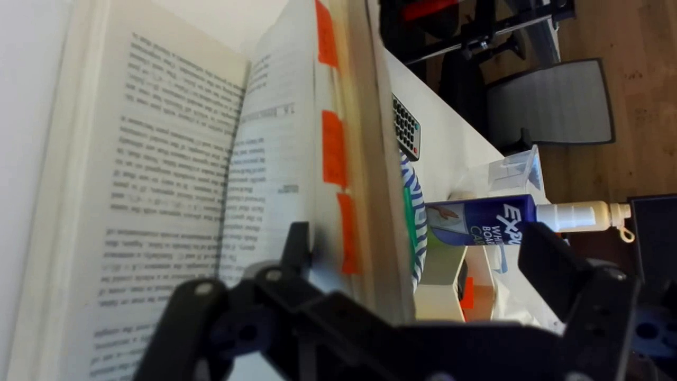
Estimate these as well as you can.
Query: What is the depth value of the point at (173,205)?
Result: 21.2 cm
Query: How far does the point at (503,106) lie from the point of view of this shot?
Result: 179.7 cm
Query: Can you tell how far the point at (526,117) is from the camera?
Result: 172.3 cm
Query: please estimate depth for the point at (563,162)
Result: 186.5 cm
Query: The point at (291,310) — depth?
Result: 9.6 cm
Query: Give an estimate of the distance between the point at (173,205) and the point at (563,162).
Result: 202.2 cm
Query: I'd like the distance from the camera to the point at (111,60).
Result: 19.2 cm
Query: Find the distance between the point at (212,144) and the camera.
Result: 23.7 cm
